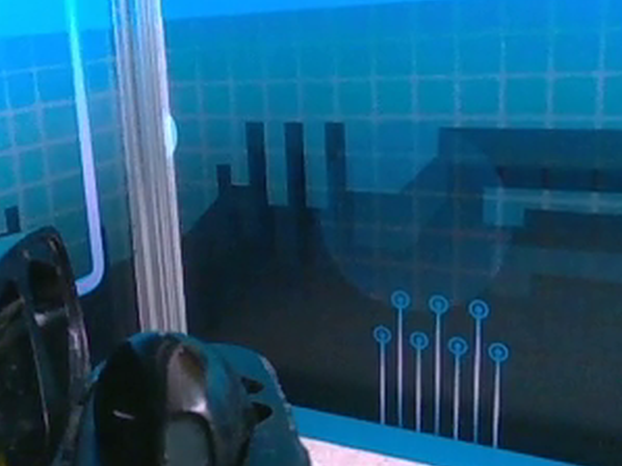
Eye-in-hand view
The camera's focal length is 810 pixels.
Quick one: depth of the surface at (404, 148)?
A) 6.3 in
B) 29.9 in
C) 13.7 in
B
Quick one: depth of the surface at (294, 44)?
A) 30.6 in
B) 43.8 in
A
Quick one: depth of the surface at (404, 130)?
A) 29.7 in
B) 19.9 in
A
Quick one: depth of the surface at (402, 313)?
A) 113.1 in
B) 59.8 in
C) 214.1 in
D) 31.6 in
D
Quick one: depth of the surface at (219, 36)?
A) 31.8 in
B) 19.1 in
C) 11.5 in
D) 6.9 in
A
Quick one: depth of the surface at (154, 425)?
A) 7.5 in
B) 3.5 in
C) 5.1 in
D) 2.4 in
D
